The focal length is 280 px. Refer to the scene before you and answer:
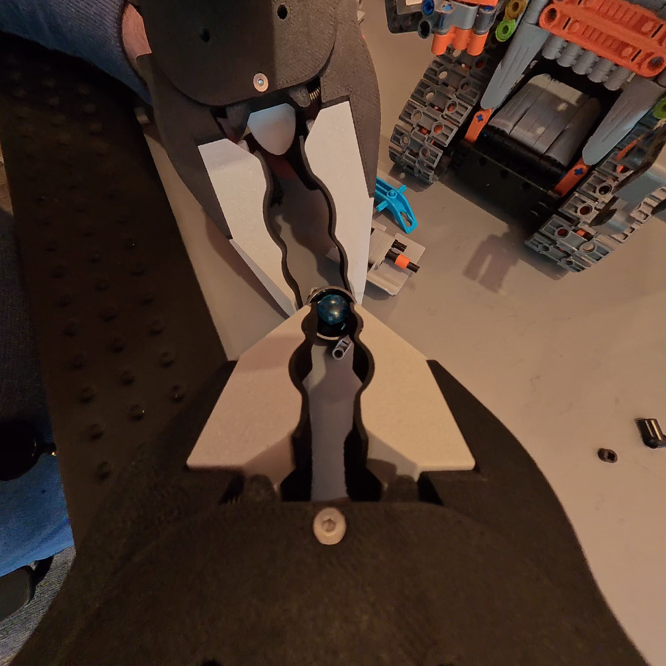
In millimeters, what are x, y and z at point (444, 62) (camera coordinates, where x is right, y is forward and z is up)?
(68, 170, 164)

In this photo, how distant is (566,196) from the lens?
17.6cm

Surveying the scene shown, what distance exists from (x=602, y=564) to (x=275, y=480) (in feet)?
0.637

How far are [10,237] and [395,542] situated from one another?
0.925 ft

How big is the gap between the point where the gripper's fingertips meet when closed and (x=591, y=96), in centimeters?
19.9

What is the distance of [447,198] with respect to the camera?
21.5 cm

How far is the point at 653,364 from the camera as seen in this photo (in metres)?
0.177

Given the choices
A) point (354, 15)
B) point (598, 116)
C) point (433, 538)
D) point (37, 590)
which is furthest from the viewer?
point (37, 590)

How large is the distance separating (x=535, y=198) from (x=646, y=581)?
22.2cm

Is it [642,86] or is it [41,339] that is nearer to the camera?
[642,86]

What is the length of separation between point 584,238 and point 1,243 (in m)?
0.359

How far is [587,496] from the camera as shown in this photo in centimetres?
15.7

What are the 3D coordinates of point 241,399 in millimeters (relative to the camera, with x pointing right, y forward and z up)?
(-26, 79, -19)

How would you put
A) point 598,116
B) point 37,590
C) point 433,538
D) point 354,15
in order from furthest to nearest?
1. point 37,590
2. point 598,116
3. point 354,15
4. point 433,538

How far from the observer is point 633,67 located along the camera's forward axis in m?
0.120

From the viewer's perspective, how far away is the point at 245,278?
199 millimetres

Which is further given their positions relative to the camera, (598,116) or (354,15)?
(598,116)

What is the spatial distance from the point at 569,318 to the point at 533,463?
170mm

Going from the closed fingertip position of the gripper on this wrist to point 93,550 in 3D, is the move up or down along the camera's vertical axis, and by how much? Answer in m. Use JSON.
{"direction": "down", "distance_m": 0.053}

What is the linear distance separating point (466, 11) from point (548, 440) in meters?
0.226

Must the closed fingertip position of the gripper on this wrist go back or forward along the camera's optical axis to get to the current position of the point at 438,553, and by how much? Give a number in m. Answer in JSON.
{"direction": "back", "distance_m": 0.106}

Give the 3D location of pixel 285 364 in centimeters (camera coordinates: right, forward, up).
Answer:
(-1.6, 9.2, -1.0)

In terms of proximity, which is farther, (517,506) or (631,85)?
(631,85)

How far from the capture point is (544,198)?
0.178 m

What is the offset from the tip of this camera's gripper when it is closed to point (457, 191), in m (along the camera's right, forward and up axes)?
(0.096, 0.064, 0.095)

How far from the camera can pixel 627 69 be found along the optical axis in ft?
0.404

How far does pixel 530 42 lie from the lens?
13.6 centimetres
